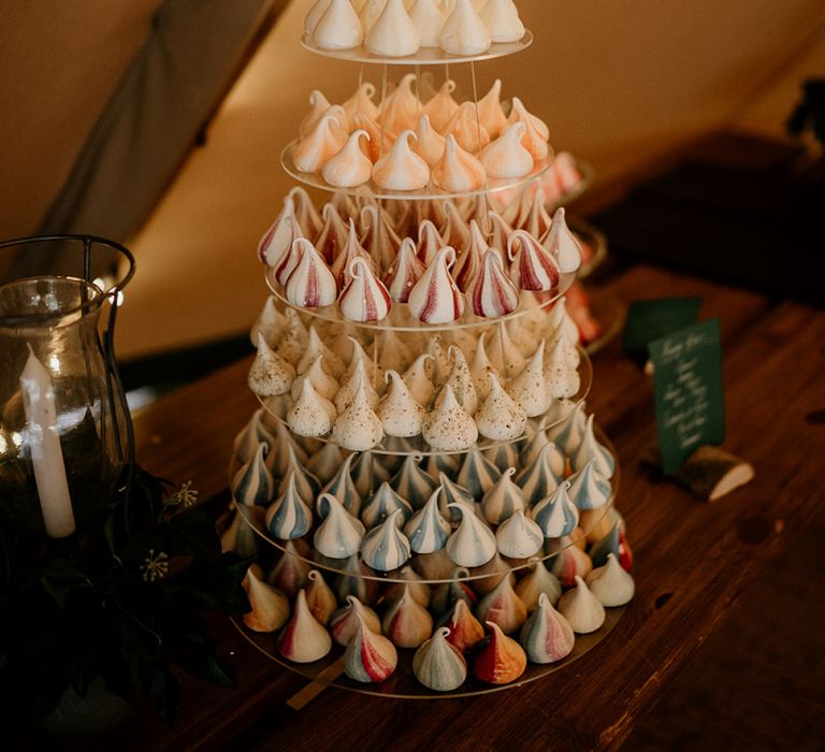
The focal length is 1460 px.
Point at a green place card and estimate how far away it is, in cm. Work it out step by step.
Location: (688, 391)
Opposite edges: (677, 470), (694, 324)
Apparent size = sqrt((694 - 677)^2 + (470 - 324)^2) = 147 px
True size: about 14.2 cm
Depth = focal length * true size / apparent size = 1460 * 14.2 / 147 = 141.0 cm
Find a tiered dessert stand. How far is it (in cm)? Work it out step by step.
Location: (413, 467)
Opposite edges: (407, 693), (423, 48)
Apparent size = sqrt((423 - 407)^2 + (693 - 48)^2) = 645 px
True size: about 54.7 cm
Depth = focal length * true size / apparent size = 1460 * 54.7 / 645 = 123.8 cm
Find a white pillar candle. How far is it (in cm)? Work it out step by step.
Location: (46, 448)
Opposite edges: (29, 345), (61, 536)
Apparent size = sqrt((61 - 29)^2 + (536 - 345)^2) = 194 px
True size: about 14.2 cm
Depth = focal length * true size / apparent size = 1460 * 14.2 / 194 = 106.9 cm
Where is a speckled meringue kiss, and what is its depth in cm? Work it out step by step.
Location: (358, 423)
Opposite edges: (355, 450), (362, 378)
Apparent size = sqrt((362 - 355)^2 + (450 - 378)^2) = 72 px
True size: about 5.7 cm
Depth = focal length * true size / apparent size = 1460 * 5.7 / 72 = 115.6 cm
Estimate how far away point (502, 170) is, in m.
1.13
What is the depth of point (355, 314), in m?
1.13
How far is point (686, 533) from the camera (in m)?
1.36
